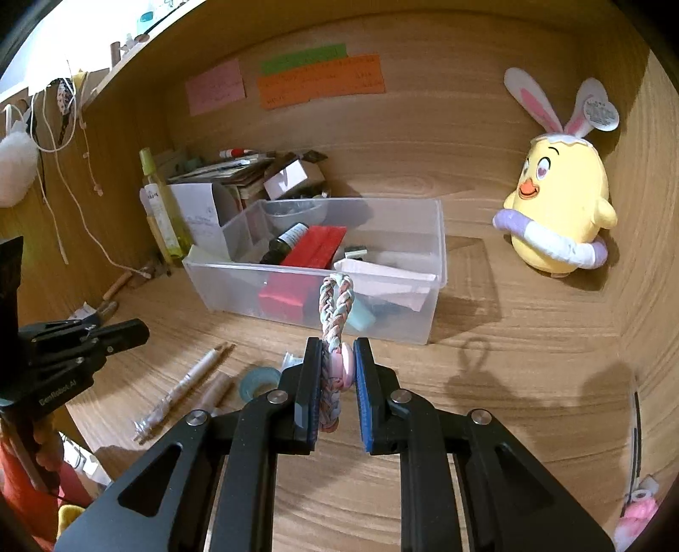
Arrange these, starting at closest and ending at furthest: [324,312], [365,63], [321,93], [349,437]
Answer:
[324,312], [349,437], [365,63], [321,93]

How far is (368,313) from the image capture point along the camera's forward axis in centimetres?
21.5

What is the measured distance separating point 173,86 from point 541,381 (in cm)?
75.9

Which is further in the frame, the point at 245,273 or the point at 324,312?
the point at 245,273

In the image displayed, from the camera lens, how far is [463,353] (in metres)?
0.204

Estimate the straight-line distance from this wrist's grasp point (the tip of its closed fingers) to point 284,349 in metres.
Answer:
0.125

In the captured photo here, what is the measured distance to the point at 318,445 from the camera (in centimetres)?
16.3

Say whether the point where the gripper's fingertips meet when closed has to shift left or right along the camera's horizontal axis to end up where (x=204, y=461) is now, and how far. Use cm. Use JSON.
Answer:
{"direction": "left", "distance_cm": 3.6}

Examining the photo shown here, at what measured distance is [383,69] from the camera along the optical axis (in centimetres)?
28.0

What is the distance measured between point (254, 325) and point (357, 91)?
355 mm

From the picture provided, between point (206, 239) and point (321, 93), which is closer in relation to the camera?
point (321, 93)

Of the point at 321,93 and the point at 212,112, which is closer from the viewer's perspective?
the point at 321,93

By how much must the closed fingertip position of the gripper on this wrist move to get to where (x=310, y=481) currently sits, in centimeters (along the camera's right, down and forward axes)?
(-1.7, 9.9, 1.1)

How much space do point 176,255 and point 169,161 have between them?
0.203 metres

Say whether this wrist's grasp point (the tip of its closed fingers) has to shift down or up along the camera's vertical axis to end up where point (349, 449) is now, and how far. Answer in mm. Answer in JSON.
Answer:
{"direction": "down", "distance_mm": 81}

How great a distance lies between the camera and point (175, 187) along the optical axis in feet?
1.121

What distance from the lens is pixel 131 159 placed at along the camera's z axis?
0.373 metres

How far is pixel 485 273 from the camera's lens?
0.282 metres

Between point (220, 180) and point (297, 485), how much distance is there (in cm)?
38.1

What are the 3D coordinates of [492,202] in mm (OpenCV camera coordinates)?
(252, -128, 349)

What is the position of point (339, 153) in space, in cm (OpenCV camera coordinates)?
(0.9, -20.8, 38.9)

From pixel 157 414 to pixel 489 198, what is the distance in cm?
51.5

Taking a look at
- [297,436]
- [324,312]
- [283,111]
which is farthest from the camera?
[283,111]

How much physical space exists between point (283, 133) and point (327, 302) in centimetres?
37.8

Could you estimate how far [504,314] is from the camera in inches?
8.96

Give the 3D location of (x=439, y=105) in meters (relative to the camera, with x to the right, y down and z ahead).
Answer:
(0.151, -0.253, 0.289)

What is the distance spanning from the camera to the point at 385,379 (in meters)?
0.090
